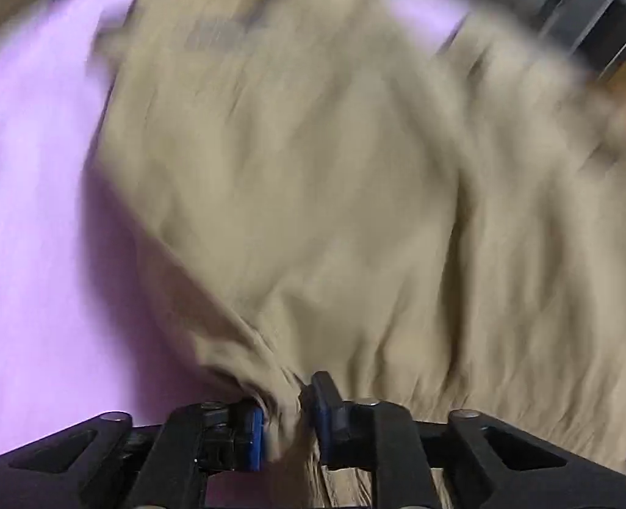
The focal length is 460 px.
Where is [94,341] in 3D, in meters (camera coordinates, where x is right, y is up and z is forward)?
(-0.087, -0.034, 0.164)

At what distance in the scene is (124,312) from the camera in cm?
17.6

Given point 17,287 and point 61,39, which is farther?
point 61,39

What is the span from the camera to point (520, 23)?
210.6 cm

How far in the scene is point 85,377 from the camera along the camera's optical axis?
15.5 centimetres

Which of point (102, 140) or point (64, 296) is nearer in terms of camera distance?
point (64, 296)

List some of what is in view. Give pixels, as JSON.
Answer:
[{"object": "elastic hem", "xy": [287, 428]}]

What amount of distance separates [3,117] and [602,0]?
2.701 meters

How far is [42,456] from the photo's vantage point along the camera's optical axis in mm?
69

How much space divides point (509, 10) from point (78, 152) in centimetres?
259.9

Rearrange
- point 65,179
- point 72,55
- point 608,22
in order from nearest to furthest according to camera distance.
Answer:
point 65,179 → point 72,55 → point 608,22

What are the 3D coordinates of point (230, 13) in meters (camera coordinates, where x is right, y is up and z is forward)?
(-0.062, 0.192, 0.319)

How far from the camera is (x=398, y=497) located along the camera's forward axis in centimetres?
6.4

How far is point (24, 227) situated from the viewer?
17.5cm

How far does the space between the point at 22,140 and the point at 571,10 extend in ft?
8.671

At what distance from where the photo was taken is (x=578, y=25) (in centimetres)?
196.0

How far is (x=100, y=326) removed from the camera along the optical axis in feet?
0.552

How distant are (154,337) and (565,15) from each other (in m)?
2.651
